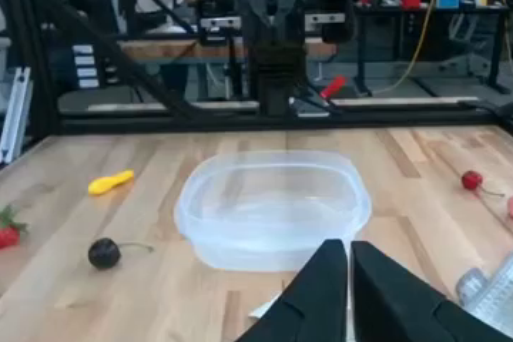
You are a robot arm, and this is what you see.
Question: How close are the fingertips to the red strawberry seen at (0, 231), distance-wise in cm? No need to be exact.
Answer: 44

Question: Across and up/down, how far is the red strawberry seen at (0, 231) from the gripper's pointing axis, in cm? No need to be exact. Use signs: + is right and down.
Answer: [-30, 14]

